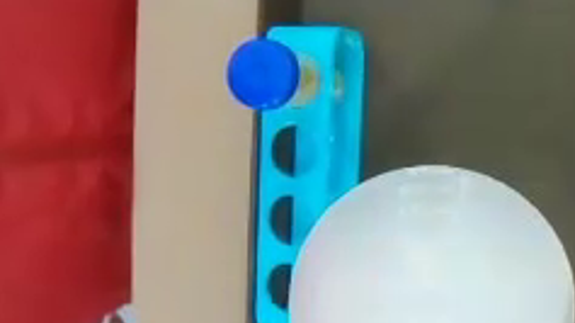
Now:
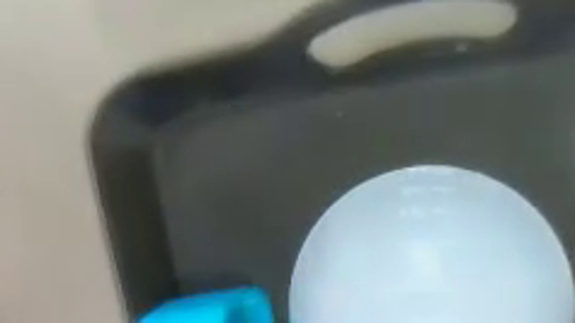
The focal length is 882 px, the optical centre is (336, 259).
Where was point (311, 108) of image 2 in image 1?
out of view
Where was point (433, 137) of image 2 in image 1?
out of view
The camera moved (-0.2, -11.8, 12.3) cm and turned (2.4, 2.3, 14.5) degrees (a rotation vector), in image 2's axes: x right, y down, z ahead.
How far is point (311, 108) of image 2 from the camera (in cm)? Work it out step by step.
In image 1: out of view, so can't triangulate
Estimated depth ≈ 36.7 cm
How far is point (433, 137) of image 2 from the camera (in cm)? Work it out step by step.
In image 1: out of view, so can't triangulate
Estimated depth ≈ 35.9 cm
